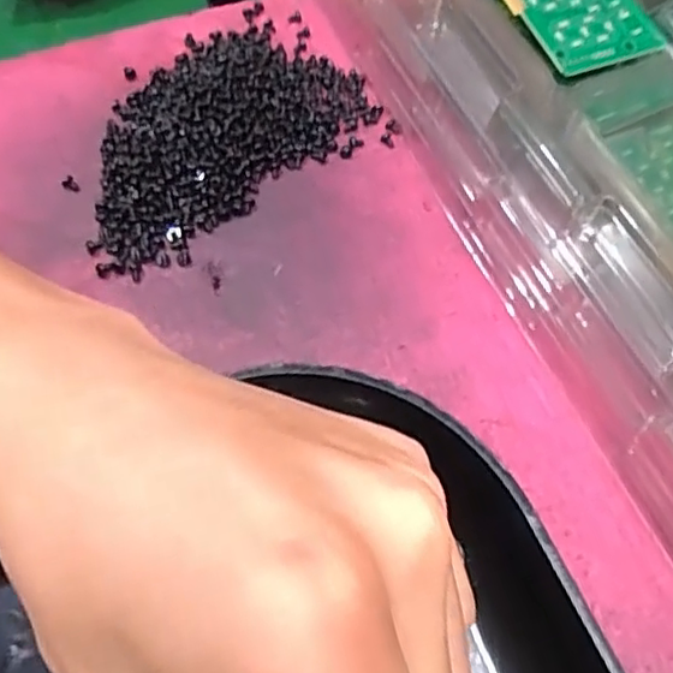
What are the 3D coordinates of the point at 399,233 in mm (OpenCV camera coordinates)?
(25, -41, 291)

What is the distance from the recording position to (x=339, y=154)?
0.306 metres

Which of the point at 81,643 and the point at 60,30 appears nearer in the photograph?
the point at 81,643

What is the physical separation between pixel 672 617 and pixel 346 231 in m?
0.168

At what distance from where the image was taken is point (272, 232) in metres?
0.288

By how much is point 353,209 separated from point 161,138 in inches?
3.22

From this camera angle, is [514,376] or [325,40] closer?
[514,376]

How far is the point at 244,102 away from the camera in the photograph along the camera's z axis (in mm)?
300

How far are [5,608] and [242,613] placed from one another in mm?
146

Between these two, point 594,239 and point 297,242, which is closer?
point 594,239

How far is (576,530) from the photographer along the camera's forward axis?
0.802 ft

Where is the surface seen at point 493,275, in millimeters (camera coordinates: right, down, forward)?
(59, -24, 279)

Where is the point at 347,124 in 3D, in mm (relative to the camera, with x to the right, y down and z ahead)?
(5, -91, 310)

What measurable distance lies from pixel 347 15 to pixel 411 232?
0.400ft

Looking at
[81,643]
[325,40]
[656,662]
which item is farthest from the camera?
[325,40]

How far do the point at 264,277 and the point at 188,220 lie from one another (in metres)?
0.038

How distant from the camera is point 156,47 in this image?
32.4 centimetres

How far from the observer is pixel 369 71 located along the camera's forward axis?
0.325 m

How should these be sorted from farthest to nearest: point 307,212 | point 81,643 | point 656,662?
point 307,212 → point 656,662 → point 81,643

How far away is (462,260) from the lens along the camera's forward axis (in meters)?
0.284

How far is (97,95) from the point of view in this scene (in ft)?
1.030

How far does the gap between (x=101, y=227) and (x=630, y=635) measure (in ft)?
0.736

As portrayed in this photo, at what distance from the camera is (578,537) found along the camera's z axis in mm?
243
